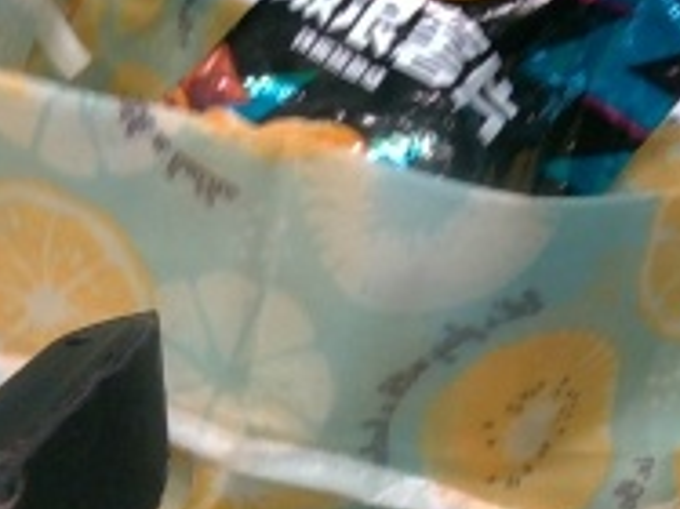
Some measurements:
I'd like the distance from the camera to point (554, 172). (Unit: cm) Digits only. 26.6
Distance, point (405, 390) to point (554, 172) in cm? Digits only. 13.9
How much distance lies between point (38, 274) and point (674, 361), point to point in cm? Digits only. 13.7
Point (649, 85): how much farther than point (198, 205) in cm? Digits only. 9.2
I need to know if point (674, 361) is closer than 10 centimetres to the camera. no
